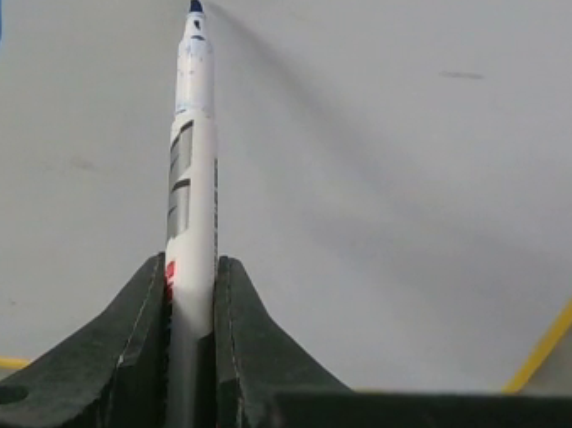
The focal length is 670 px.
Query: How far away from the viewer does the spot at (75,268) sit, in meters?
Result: The camera sees the spot at (75,268) at a depth of 0.240 m.
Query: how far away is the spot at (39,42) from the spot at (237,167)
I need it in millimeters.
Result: The Euclidean distance from the spot at (237,167) to the spot at (39,42) measures 68 mm.
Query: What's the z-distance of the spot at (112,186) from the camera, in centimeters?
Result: The distance from the camera to the spot at (112,186) is 21.0 cm.
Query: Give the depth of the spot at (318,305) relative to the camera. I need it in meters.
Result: The spot at (318,305) lies at roughly 0.250 m from the camera.
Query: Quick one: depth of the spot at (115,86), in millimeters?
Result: Seen from the camera, the spot at (115,86) lies at a depth of 180 mm.
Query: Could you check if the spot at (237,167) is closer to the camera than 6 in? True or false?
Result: false
